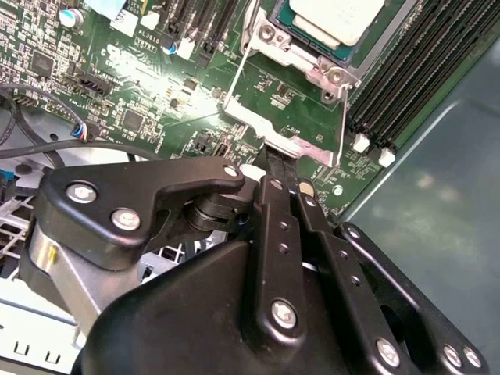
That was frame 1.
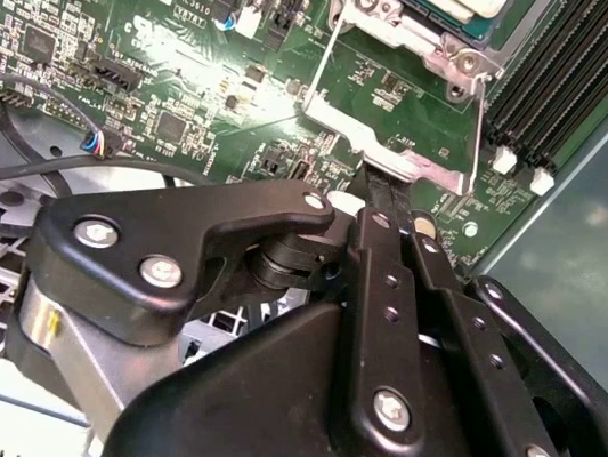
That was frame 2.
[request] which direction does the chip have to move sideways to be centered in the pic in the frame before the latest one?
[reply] right
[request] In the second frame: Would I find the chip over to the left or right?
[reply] left
